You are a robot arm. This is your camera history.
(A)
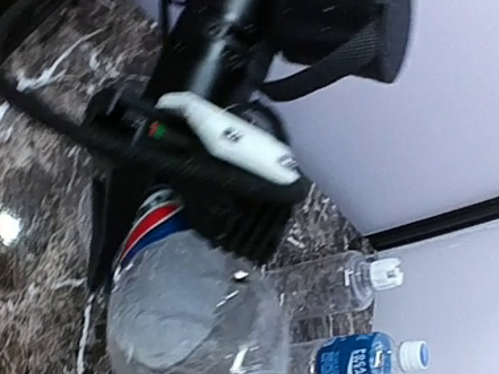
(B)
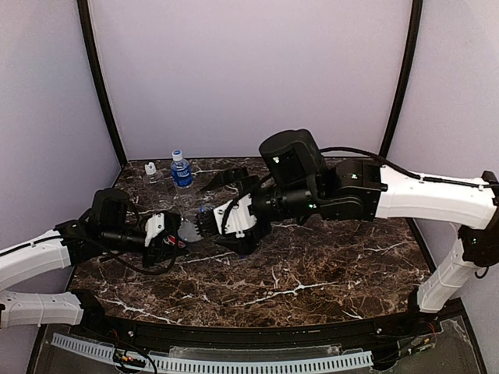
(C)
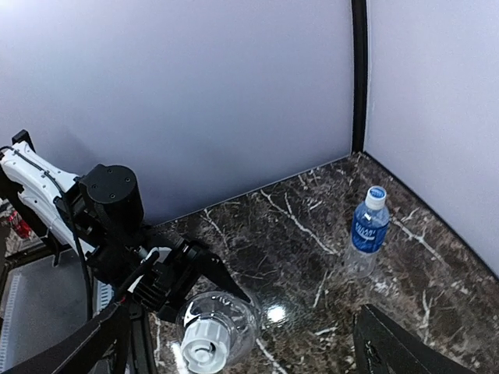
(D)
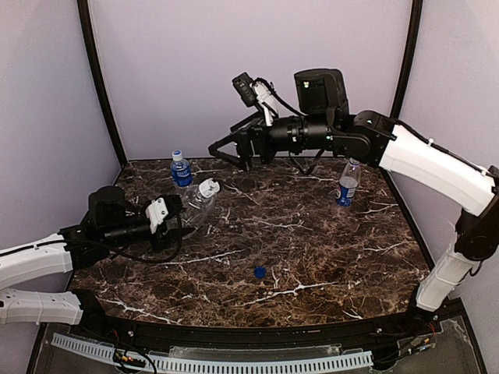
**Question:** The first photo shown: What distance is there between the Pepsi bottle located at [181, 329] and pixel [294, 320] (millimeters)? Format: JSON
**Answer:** {"value_mm": 496}

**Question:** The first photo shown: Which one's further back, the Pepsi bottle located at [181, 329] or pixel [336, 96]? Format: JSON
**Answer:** {"value": "pixel [336, 96]"}

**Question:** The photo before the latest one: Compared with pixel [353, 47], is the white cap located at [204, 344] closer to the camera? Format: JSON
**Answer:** {"value": true}

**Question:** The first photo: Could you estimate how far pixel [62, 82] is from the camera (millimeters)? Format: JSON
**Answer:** {"value_mm": 429}

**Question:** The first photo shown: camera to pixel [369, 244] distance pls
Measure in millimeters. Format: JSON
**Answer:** {"value_mm": 854}

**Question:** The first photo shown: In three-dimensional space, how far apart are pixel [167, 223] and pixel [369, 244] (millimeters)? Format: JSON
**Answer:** {"value_mm": 737}

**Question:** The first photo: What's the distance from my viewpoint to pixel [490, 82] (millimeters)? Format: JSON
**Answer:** {"value_mm": 582}

